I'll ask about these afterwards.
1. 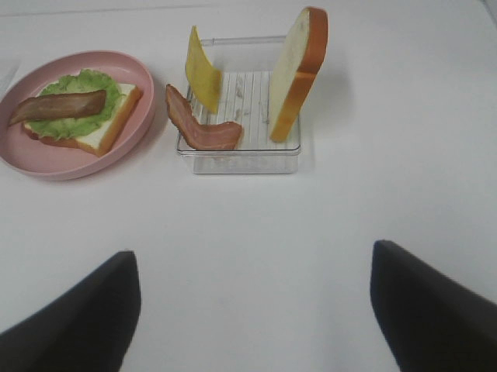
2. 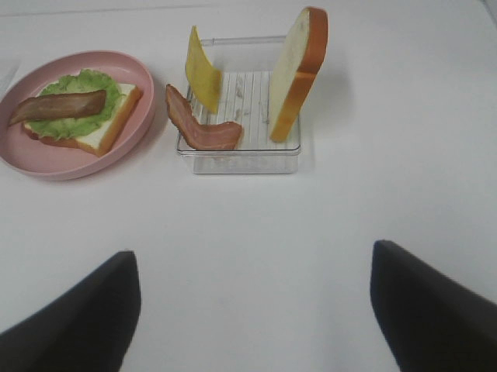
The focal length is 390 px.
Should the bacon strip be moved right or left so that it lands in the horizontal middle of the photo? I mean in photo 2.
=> right
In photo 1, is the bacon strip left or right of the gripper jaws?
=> left
